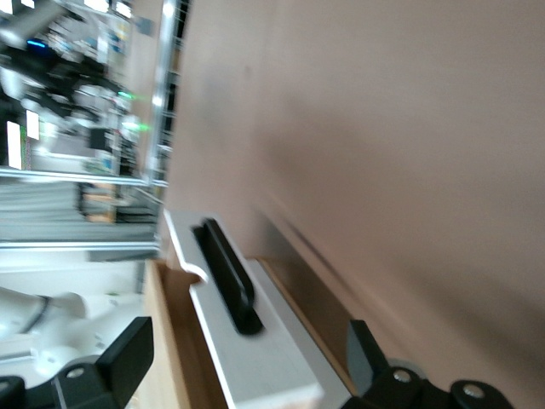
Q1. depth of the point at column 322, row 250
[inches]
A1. The camera is 18 inches from the point at column 322, row 250.

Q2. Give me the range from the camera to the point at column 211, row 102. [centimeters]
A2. I'd say 93 centimeters.

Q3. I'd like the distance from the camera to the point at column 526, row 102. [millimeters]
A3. It's about 251 millimeters away.

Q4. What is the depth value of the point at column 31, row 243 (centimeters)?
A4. That's 140 centimeters.

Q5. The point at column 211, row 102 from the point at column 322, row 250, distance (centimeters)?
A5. Best guess: 64 centimeters.

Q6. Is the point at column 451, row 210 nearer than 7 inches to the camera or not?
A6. No

